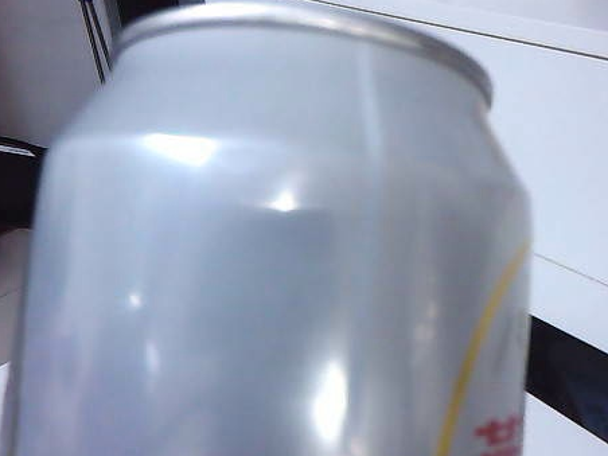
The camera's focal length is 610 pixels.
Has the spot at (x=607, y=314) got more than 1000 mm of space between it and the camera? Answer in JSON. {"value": false}
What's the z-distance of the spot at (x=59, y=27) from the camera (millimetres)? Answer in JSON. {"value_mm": 2168}
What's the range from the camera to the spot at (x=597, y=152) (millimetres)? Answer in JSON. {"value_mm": 471}
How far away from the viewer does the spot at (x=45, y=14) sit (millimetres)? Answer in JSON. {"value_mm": 2121}
